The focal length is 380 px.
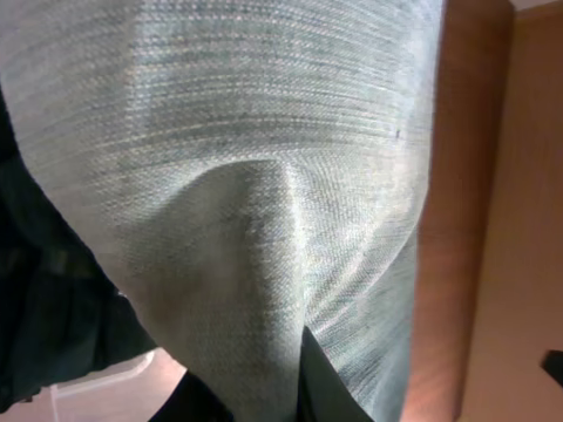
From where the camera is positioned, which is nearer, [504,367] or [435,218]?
[435,218]

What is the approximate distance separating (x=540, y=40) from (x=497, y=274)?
1.407 ft

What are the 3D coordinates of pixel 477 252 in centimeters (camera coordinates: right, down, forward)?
(36.1, 7.7, 71.6)

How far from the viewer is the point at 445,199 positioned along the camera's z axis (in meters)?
0.606

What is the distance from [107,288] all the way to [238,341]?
0.184m

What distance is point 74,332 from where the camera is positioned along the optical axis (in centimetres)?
21.2

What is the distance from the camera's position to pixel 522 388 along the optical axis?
705 mm

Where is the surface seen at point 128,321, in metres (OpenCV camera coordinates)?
(-0.099, 0.071, 0.239)

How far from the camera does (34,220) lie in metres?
0.189

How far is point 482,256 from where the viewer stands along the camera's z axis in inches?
28.84

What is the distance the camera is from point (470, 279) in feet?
2.333

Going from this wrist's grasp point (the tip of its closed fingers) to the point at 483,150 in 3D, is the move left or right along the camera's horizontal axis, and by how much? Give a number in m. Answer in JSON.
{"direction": "right", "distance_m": 0.357}

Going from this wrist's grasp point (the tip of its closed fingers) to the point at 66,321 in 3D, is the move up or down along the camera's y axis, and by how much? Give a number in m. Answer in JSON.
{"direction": "down", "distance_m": 0.029}

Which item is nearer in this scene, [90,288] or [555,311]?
[90,288]

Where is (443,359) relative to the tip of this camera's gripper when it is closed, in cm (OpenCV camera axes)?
(28.9, 22.6, 58.1)

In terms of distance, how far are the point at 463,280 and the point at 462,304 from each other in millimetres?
45

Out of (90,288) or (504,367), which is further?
(504,367)

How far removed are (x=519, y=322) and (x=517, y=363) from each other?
0.076 m

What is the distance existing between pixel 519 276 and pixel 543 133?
0.259m

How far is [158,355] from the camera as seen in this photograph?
309 mm

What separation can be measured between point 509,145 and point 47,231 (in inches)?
30.35

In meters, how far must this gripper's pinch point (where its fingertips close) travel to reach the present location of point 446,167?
0.572

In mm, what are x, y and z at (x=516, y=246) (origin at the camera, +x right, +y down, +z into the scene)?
(431, 66, 715)

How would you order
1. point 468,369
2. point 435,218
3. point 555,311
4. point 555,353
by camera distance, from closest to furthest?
1. point 555,353
2. point 435,218
3. point 555,311
4. point 468,369

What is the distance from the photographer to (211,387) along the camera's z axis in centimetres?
6.4

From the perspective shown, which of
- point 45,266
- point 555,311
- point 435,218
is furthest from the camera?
point 555,311

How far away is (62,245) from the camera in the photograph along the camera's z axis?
0.661 ft
